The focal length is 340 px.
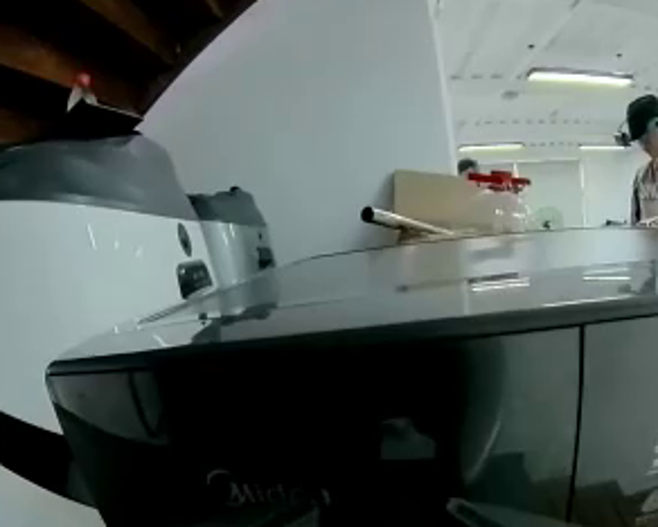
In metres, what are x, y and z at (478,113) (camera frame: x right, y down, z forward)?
(2.075, -2.256, 4.594)

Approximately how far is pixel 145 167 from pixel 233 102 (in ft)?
3.958

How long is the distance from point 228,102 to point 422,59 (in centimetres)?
87.5

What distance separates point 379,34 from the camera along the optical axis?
4.760 feet

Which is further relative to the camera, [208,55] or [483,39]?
[483,39]

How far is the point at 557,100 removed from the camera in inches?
147.16

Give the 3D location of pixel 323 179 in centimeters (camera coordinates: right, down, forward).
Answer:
(-2.8, -37.4, 153.4)

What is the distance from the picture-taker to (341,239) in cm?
155.7

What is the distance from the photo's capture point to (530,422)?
0.080 meters

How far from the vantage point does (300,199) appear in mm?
1550

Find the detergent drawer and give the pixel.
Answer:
(406, 374)

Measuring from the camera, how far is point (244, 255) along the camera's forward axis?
110.4 centimetres

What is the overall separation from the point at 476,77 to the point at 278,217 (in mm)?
3404

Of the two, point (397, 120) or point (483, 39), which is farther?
point (483, 39)

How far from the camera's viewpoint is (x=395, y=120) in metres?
1.491

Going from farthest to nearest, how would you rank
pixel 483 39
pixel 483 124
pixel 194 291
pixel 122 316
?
pixel 483 124
pixel 483 39
pixel 194 291
pixel 122 316

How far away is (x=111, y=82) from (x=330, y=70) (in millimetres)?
930

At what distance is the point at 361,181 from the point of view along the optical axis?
152.6 centimetres
